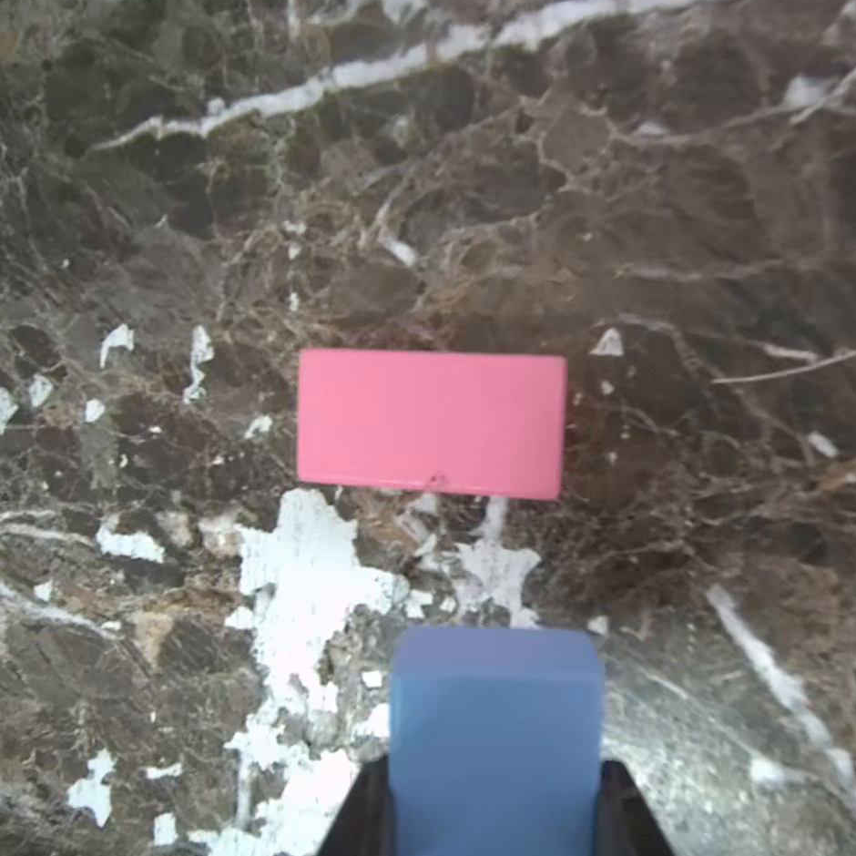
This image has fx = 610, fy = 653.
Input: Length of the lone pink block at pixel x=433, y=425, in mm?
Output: 60 millimetres
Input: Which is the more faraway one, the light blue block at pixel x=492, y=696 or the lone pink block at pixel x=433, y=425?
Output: The lone pink block
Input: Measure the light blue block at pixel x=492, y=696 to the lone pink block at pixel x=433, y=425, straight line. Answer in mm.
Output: 65 millimetres
